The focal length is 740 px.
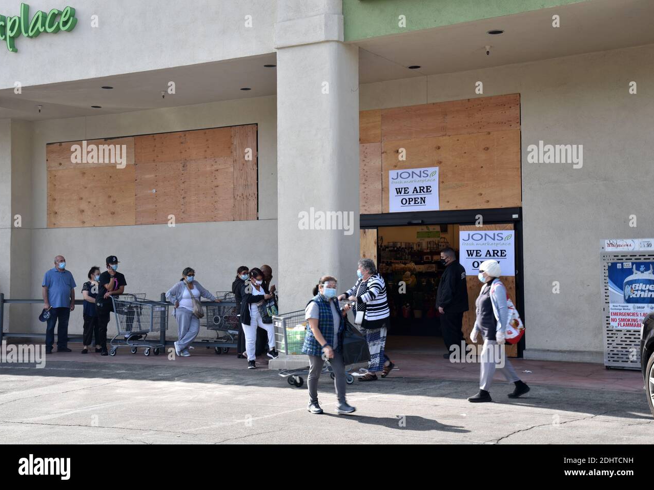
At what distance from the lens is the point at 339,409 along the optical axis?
366 inches

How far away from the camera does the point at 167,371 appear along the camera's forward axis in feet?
45.3

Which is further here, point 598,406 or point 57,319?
point 57,319

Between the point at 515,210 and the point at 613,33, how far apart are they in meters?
3.75

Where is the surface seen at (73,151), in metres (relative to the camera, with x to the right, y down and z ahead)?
(-6.93, -2.55, 20.30)

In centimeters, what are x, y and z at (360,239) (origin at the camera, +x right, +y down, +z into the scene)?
(68, -12, 1533)

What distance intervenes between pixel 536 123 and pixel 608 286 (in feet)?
12.0

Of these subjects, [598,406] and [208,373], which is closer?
[598,406]

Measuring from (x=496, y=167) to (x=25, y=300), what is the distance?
1150cm

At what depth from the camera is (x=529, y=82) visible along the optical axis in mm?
14787

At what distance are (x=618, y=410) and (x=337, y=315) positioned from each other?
3689mm

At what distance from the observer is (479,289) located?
15114 millimetres

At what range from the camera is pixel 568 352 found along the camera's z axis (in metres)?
14.2

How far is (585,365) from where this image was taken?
13655mm

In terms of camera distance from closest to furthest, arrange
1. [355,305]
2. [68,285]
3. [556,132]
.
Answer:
[355,305] < [556,132] < [68,285]

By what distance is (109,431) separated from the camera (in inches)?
334

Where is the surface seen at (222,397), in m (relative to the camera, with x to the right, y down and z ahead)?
(-1.51, 2.21, 10.79)

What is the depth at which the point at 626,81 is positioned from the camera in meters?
13.9

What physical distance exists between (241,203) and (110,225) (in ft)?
13.1

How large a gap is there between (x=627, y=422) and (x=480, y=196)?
24.3 feet

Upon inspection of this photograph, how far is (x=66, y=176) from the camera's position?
20.3 m
